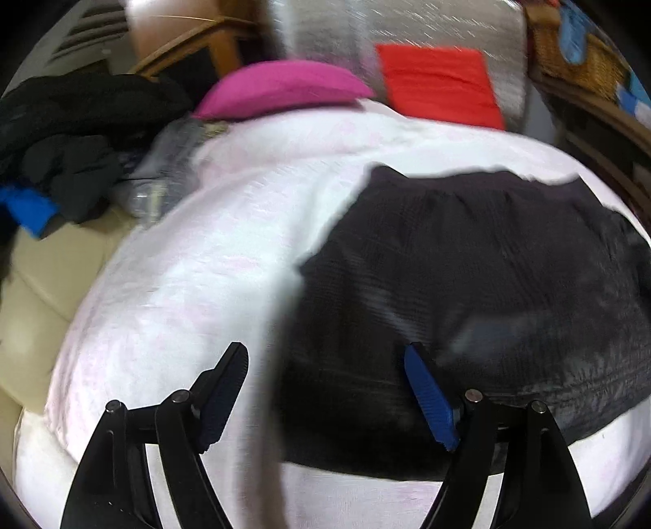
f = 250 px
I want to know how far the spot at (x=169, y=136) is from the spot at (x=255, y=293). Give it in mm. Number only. 468
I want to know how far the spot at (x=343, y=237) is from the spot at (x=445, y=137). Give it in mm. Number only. 454
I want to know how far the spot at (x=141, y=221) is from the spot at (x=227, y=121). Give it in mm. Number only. 300
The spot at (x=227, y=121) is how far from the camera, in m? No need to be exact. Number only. 0.47
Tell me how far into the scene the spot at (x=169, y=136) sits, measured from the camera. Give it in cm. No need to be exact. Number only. 41
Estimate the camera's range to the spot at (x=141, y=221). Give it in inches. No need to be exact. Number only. 16
